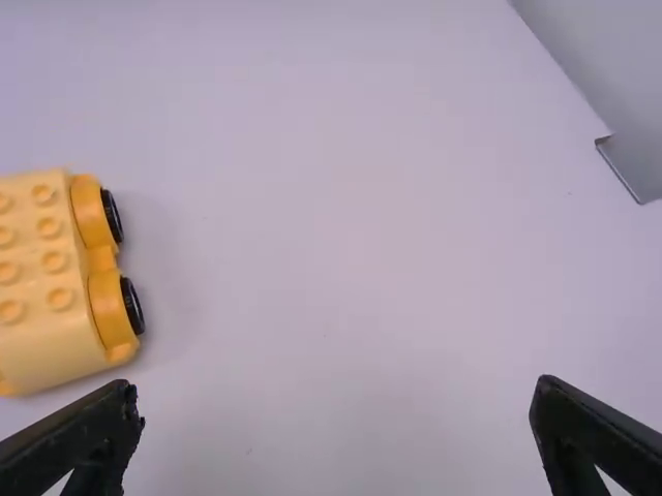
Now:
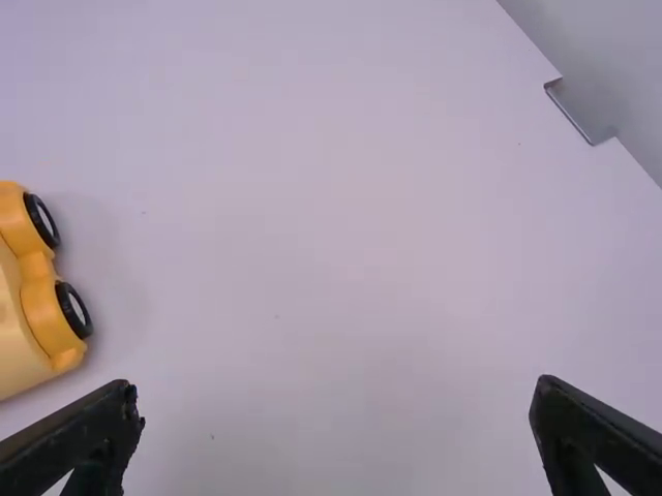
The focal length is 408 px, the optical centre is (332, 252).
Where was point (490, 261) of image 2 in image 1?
[533, 308]
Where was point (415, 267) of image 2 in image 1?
[459, 304]
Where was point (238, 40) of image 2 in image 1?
[306, 67]
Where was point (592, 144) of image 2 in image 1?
[640, 202]
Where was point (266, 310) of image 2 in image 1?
[311, 329]
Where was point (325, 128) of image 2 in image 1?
[381, 159]
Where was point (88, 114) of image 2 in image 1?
[162, 120]
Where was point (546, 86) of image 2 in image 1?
[597, 142]
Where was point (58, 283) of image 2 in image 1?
[122, 278]
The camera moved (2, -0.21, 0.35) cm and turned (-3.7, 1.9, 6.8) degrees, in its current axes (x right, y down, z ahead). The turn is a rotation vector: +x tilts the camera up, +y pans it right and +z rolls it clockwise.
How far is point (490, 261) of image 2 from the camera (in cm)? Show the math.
In image 1: (533, 308)
Lens distortion: small
Without the rotation = (533, 308) rotated by (3.7, -1.9, -6.8) degrees = (519, 258)
Parallax in x = 519 − 490 = 29 px
Pixels from centre = 519 − 332 = 187 px
Depth = (focal length × move right − pixels from centre × move ahead) ÷ parallax = (408 × 2 − 187 × 0.35) ÷ 29 = (816 − 65.45) ÷ 29 = 750.55 ÷ 29 = 25.9 cm
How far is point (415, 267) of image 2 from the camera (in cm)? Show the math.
In image 1: (459, 304)
Lens distortion: small
Without the rotation = (459, 304) rotated by (3.7, -1.9, -6.8) degrees = (447, 263)
Parallax in x = 447 − 415 = 32 px
Pixels from centre = 447 − 332 = 115 px
Depth = (focal length × move right − pixels from centre × move ahead) ÷ parallax = (408 × 2 − 115 × 0.35) ÷ 32 = (816 − 40.25) ÷ 32 = 775.75 ÷ 32 = 24.2 cm
